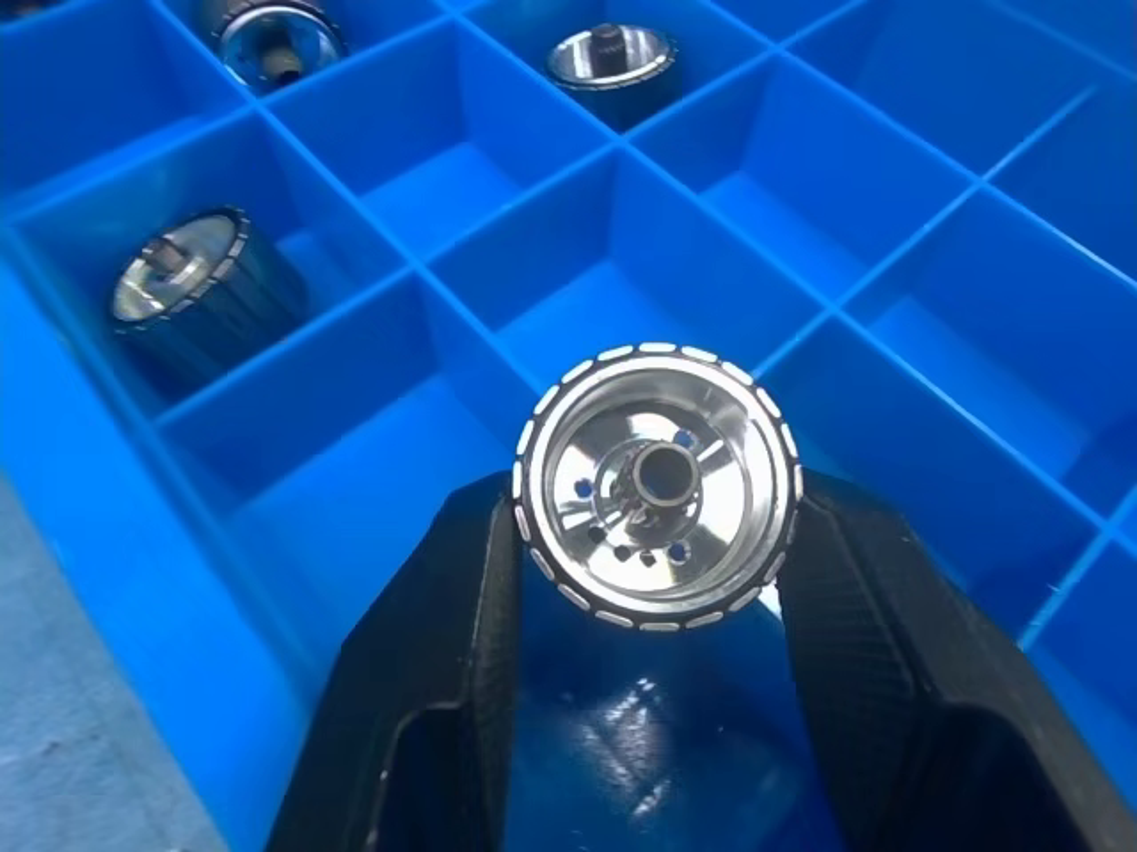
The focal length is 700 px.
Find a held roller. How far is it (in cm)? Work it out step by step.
Position in the image: (658, 489)
Edge pixels: (628, 627), (683, 349)
Apparent size = √((683 − 628)² + (627 − 349)²) = 283 px
True size ≈ 3.9 cm
Distance = focal length × true size / apparent size = 700 × 3.9 / 283 = 9.6 cm
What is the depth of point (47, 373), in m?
0.10
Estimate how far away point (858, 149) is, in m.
0.16
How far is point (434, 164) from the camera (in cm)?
18.4
